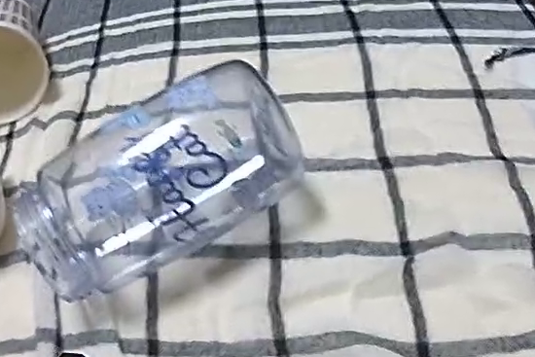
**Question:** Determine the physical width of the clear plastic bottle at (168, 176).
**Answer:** 0.064m

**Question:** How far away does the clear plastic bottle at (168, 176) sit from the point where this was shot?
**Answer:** 0.230m

